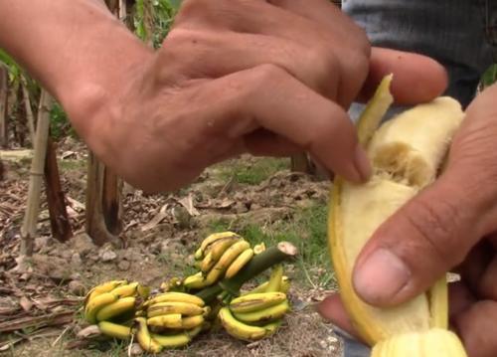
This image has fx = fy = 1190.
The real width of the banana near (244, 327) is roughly 0.04 m.
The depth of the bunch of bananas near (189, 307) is 2.79 m.
